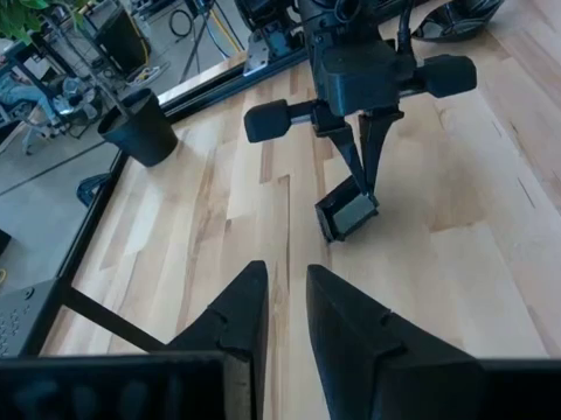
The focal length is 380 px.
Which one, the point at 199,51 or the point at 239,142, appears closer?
the point at 239,142

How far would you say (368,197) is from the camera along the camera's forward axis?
35.2 centimetres

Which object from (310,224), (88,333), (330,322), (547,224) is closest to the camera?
(330,322)

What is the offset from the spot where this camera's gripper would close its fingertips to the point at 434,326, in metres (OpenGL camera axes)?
(0.107, -0.064, -0.168)

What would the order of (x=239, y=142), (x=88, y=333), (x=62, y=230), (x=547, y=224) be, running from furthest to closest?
(x=62, y=230) > (x=239, y=142) > (x=88, y=333) > (x=547, y=224)

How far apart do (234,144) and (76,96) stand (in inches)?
154.16

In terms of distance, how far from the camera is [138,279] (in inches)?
18.61

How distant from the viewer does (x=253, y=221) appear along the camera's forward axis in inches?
17.47

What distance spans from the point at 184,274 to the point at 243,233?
0.280ft

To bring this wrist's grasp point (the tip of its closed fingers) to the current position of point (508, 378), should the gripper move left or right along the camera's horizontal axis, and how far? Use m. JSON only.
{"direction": "right", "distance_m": 0.020}

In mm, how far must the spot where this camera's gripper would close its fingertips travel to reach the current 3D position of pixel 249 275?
18

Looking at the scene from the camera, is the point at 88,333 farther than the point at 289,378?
Yes

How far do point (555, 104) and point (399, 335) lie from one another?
383 mm

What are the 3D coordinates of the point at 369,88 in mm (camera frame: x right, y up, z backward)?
(59, 82, -258)

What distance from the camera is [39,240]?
275.5cm

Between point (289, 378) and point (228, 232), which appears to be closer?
point (289, 378)

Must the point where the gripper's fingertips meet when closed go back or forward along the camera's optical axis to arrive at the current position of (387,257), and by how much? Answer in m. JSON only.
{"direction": "forward", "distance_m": 0.222}

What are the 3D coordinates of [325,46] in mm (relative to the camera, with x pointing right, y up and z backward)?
(34, 127, -295)

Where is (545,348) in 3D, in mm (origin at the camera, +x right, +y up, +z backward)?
(162, -85, -240)

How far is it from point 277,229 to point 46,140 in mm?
4977

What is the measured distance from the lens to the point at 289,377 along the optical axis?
0.985 ft

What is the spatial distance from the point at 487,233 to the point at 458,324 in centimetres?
7.9

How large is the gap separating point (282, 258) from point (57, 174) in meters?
3.796

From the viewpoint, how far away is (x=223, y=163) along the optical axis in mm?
555

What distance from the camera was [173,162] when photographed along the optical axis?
634 mm

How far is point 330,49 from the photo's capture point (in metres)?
0.290

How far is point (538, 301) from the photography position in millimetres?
259
